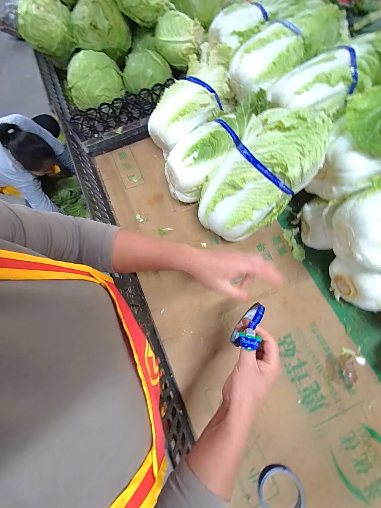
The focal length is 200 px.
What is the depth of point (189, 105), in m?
0.53
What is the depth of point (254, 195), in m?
0.39
